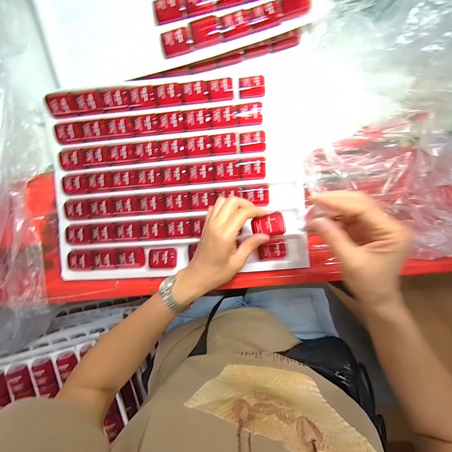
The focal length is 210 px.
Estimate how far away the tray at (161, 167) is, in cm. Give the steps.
Opposite edges: (52, 153), (304, 153)
Actual span ≈ 38.7 cm
Apparent span = 304 - 52 = 252 px
Depth = focal length · actual span / apparent span = 210 · 38.7 / 252 = 32.3 cm
